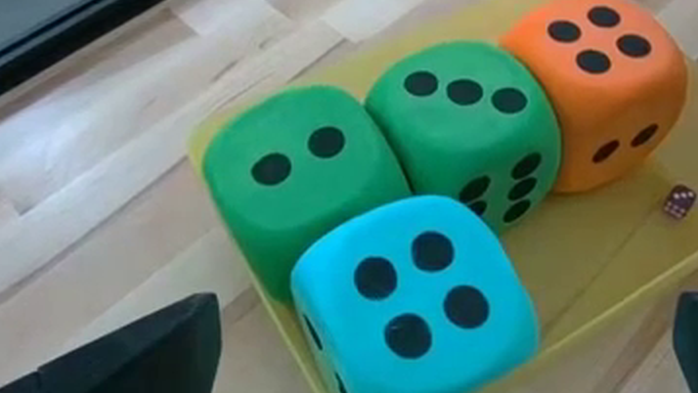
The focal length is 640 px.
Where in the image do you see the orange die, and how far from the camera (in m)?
[601,81], 0.299 m

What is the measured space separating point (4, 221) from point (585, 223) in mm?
332

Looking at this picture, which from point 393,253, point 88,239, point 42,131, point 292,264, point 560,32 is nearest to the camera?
point 393,253

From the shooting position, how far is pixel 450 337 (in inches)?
9.01

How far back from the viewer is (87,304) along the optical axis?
34.5 centimetres

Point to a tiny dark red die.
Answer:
(677, 200)

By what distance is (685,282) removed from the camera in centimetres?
32.5

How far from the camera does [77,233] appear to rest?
1.214 ft

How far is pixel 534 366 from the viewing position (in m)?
0.307

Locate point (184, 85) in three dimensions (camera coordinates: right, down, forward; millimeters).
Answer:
(-108, -73, 428)

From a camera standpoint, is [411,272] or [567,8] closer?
[411,272]

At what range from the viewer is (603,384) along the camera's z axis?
300mm

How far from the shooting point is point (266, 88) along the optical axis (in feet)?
1.382

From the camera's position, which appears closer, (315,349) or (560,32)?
(315,349)

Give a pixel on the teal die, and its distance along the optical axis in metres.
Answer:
(409, 307), 0.234 metres

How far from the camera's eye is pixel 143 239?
1.195ft

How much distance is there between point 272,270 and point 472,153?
0.335ft

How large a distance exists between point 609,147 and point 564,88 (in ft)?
0.147

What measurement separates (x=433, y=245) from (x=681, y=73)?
0.166 m

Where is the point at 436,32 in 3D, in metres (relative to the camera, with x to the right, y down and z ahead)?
(0.062, -0.114, 0.439)
